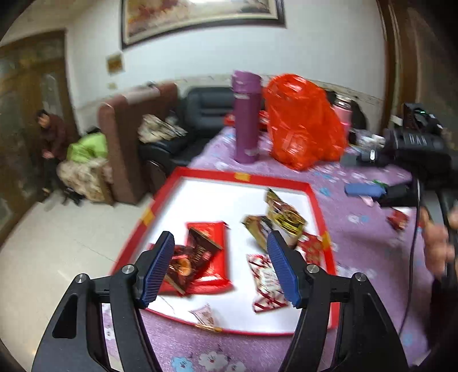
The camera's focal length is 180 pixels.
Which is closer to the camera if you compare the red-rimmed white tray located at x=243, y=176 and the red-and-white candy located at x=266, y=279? red-and-white candy
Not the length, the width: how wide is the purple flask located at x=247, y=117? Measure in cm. 5.6
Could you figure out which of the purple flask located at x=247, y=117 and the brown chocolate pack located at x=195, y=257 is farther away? purple flask
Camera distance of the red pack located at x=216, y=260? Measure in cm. 19.0
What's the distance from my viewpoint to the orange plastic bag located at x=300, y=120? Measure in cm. 37.8
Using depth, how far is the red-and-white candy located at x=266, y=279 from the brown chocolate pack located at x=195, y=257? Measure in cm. 8.2
